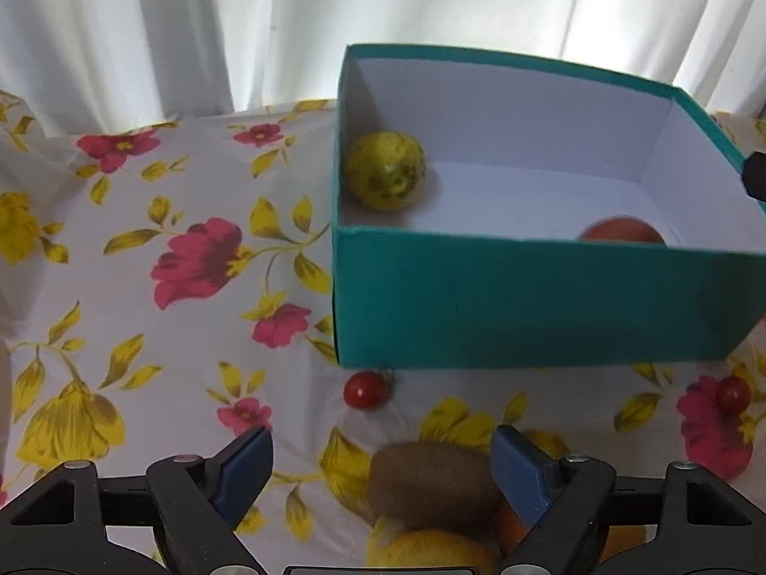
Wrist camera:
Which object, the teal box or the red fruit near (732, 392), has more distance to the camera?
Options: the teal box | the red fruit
the red fruit
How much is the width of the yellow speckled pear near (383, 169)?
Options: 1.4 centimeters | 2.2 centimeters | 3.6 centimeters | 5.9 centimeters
5.9 centimeters
